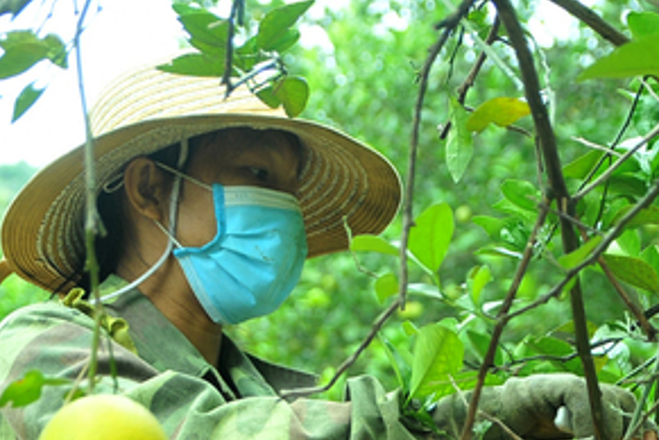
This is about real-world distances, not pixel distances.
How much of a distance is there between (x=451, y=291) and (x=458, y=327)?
0.07 m

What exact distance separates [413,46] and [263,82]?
538 cm

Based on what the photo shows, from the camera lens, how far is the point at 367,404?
1.30 m

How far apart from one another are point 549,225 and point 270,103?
34cm

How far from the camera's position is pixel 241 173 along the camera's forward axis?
6.18ft

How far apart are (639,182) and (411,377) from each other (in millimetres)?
382

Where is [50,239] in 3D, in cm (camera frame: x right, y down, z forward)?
(-46, 3, 203)

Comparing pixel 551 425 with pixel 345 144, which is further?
pixel 345 144

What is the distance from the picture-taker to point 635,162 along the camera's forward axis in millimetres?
1479

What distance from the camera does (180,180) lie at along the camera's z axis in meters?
1.86

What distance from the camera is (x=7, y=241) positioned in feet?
6.49

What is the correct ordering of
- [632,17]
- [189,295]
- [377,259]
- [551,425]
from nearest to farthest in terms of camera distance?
[632,17] → [551,425] → [189,295] → [377,259]

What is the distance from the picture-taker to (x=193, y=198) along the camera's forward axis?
1849 millimetres

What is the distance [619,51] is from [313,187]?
1.29m

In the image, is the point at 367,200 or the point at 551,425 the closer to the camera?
the point at 551,425

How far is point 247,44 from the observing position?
1175 millimetres

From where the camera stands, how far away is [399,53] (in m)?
6.78

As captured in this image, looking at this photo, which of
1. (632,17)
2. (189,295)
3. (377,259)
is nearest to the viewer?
(632,17)

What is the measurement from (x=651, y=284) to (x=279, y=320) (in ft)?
18.6

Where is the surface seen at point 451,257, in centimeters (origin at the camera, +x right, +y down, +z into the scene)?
(67, 20, 665)

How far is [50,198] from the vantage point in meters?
1.93

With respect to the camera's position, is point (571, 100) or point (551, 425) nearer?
point (551, 425)

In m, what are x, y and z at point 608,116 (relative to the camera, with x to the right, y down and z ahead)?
(1.31, -0.48, 5.79)
